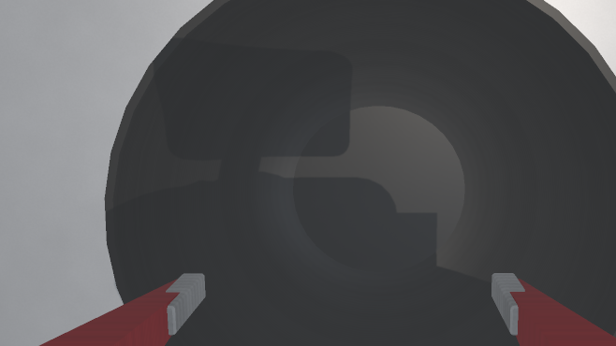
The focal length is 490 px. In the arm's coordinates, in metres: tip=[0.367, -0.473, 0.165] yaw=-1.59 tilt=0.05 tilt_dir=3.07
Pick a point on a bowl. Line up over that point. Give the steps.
Bowl: at (378, 165)
Spot straight below the gripper: (361, 196)
Offset right in the picture ≈ 0.008 m
Offset up in the picture ≈ 0.015 m
Picture right, in the arm's axes = (cos(yaw), sin(yaw)) = (cos(-1.59), sin(-1.59)) = (-0.019, -1.000)
Picture up, in the arm's axes = (-sin(yaw), cos(yaw)) = (1.000, -0.019)
Move = offset right * picture right + offset up * picture up = 0.008 * (-0.019, -1.000) + 0.015 * (1.000, -0.019) = (0.015, -0.008) m
Goal = tip + move = (0.367, -0.473) + (0.015, -0.008) = (0.382, -0.481) m
Length of the move = sqrt(0.015^2 + (-0.008)^2) = 0.017 m
Already lined up (within 0.02 m)? 0.017 < 0.02, so yes
